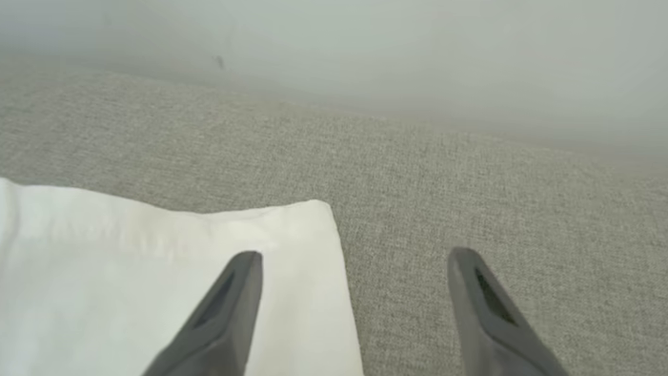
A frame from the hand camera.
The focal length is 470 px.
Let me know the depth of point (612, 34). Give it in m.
0.296 metres, roughly.
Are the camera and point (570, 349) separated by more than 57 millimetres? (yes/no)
Yes.
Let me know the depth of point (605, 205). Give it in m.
Depth: 0.172 metres.
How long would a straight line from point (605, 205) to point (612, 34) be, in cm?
It comes to 17.6 centimetres.
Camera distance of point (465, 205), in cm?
Around 17.2 centimetres.
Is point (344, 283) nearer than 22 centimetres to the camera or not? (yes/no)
Yes.
